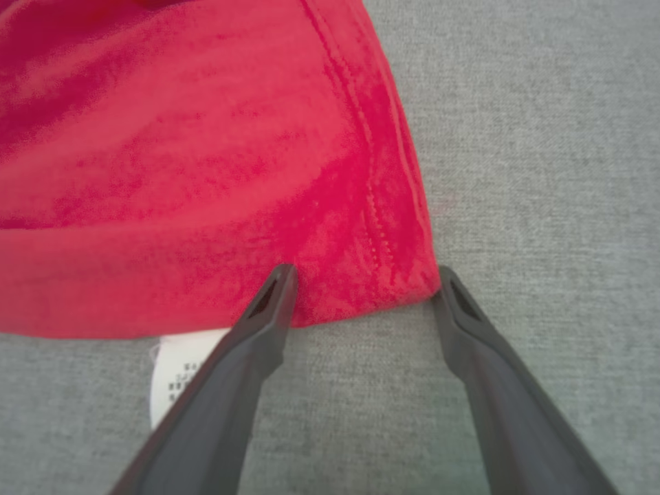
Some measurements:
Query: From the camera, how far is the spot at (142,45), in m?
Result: 0.139
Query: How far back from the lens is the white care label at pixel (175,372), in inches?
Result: 3.8
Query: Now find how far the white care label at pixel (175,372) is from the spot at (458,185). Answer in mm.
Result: 101
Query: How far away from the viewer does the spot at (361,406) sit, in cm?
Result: 9.0
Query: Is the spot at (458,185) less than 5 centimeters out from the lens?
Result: no
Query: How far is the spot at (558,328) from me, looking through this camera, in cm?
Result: 8.9
